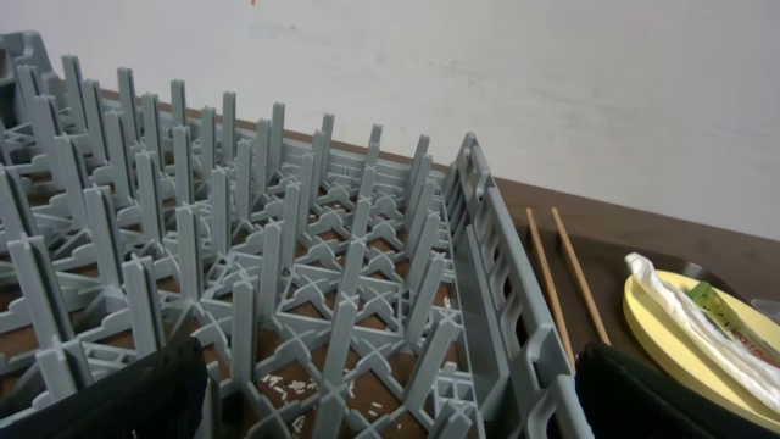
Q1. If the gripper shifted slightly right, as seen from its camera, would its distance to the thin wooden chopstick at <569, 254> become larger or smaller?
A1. Smaller

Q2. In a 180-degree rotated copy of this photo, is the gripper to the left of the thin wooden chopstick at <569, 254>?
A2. No

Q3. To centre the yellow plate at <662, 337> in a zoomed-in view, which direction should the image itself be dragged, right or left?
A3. Left

